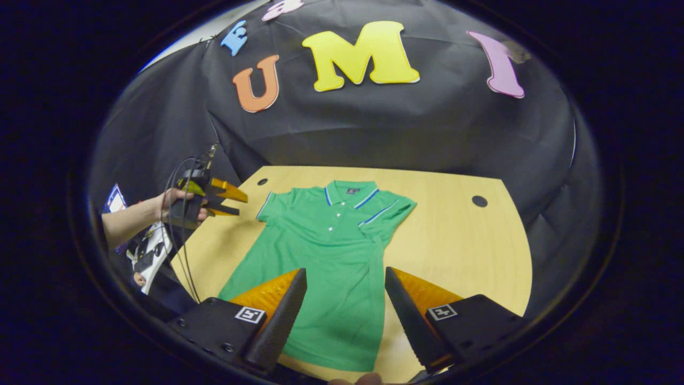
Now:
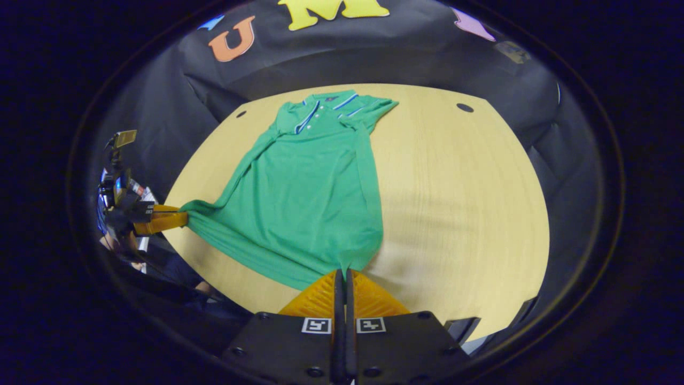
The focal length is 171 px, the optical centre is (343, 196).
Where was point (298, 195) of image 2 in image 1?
[317, 301]
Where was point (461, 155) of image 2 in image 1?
[464, 268]
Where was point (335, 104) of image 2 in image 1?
[356, 201]
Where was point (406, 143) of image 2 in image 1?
[417, 259]
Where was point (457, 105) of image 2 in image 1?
[473, 198]
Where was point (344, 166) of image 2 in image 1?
[358, 281]
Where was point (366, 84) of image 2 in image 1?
[387, 169]
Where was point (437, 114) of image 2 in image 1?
[451, 217]
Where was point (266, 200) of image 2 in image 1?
hidden
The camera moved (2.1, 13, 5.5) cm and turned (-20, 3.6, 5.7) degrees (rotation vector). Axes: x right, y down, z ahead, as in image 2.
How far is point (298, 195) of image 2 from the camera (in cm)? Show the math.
Match in image 1: (317, 301)
Lens distortion: too large to triangulate
Depth by eye ≈ 27.1 cm
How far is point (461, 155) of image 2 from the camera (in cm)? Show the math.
Match in image 1: (464, 268)
Lens distortion: too large to triangulate
Depth by eye ≈ 25.4 cm
